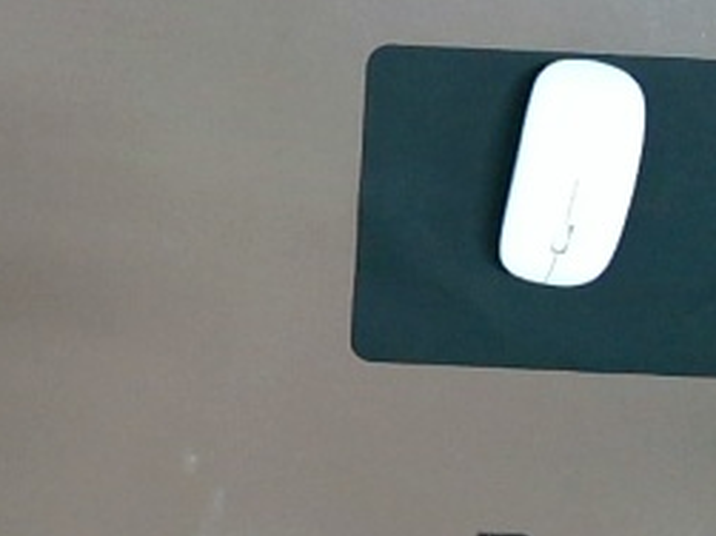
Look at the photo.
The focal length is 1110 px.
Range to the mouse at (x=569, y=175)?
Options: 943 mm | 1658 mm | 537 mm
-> 537 mm
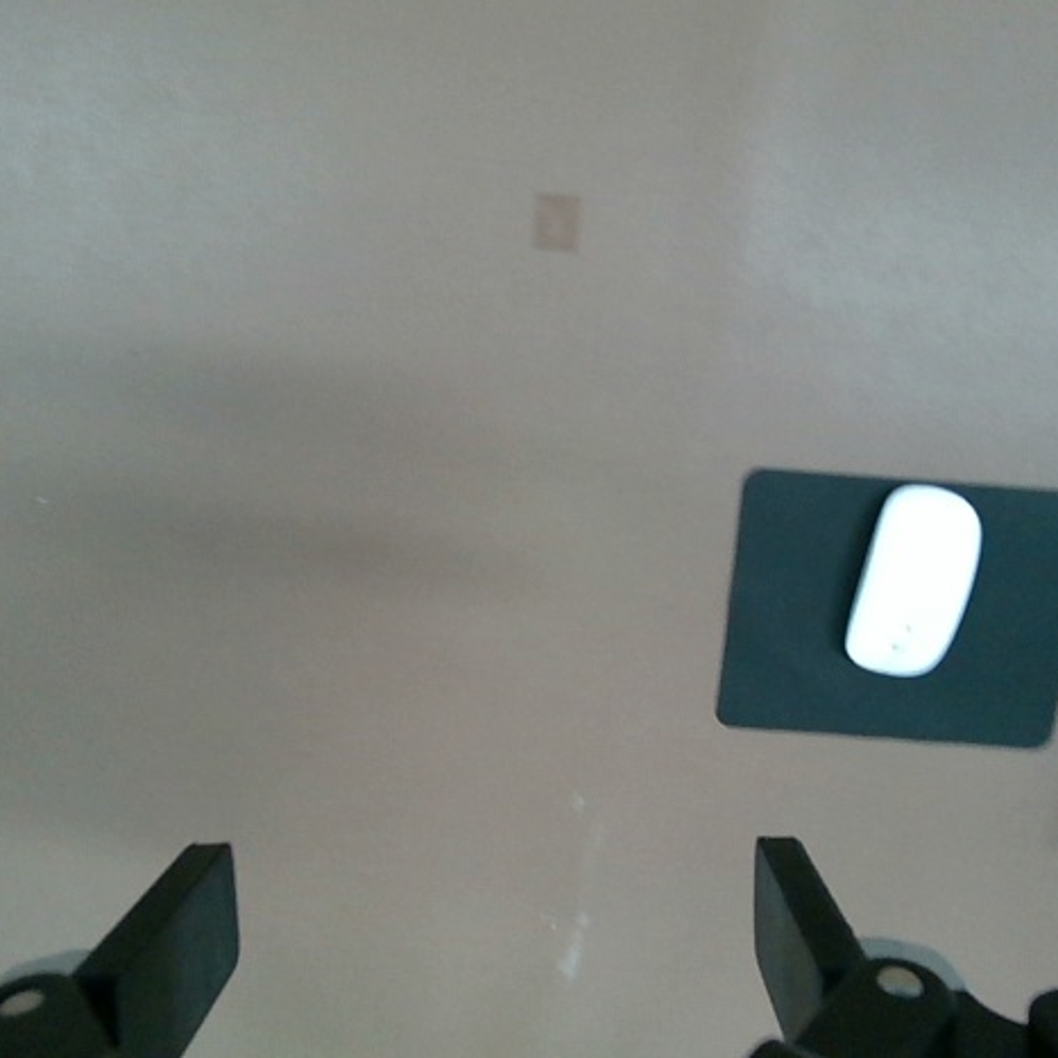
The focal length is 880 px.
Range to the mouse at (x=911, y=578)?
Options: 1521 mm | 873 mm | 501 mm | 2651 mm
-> 501 mm
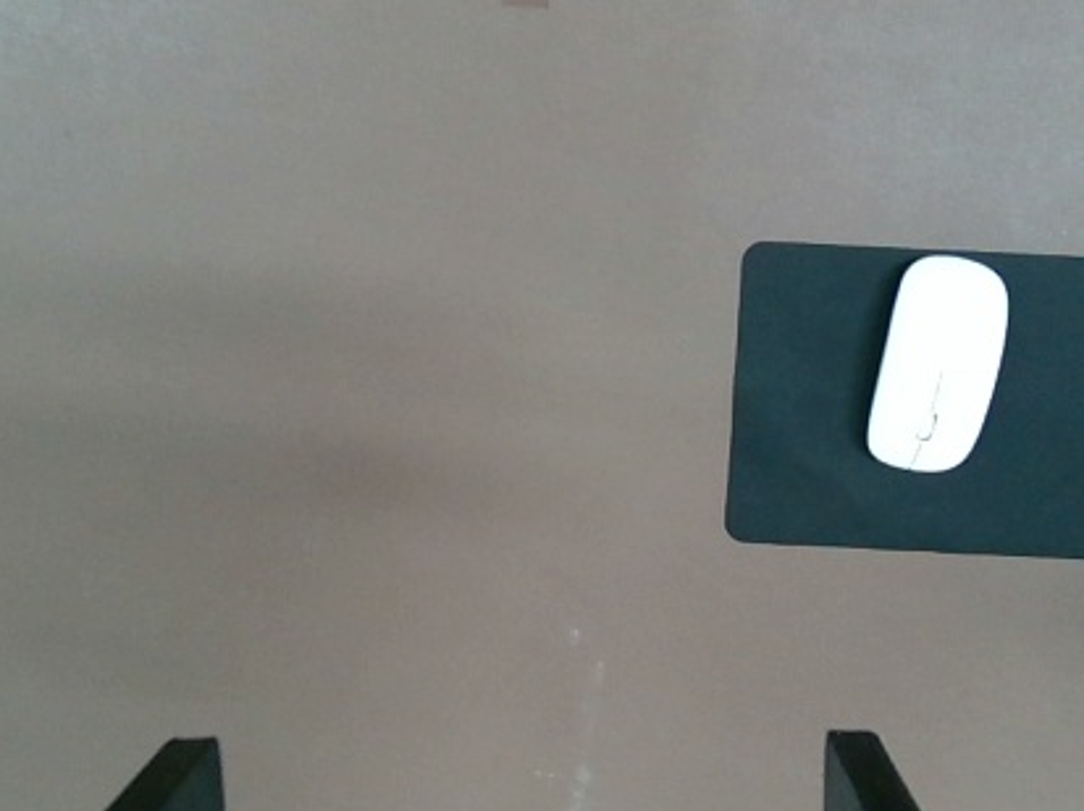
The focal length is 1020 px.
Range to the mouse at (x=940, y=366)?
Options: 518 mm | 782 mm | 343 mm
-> 518 mm
